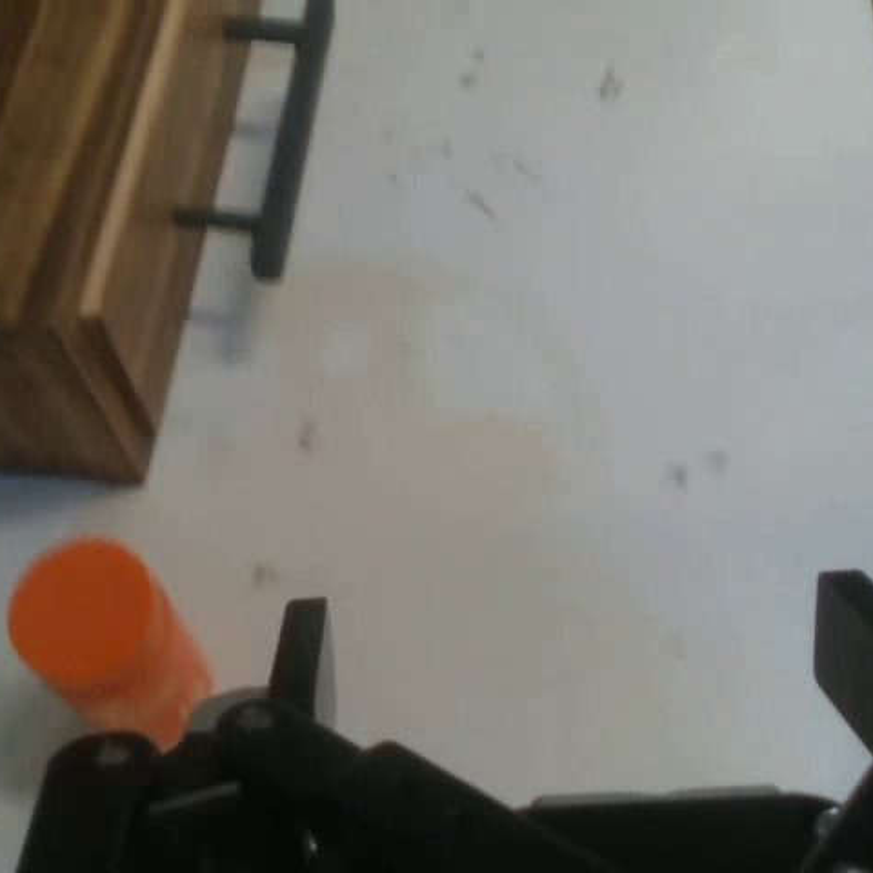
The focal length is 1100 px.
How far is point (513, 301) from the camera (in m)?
0.57
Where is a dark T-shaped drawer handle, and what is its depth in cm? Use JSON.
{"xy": [308, 35], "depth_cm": 57.3}
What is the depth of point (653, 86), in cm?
63.7
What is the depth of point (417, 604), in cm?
50.0
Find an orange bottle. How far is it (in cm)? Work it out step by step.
Pixel: (95, 622)
Endpoints: (62, 696), (165, 593)
Apparent size = √((165 - 62)² + (696 - 593)²) = 146 px
Physical size ≈ 5.0 cm
Distance = focal length × physical size / apparent size = 1100 × 5.0 / 146 = 37.7 cm
